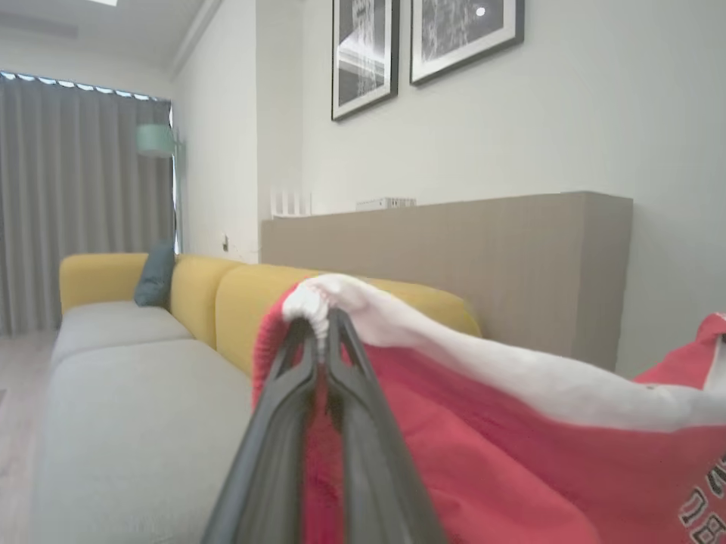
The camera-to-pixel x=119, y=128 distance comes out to 3.15 m.
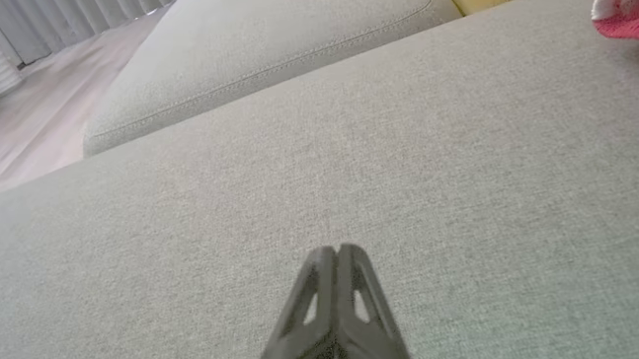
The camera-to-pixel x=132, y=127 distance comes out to 0.67 m.
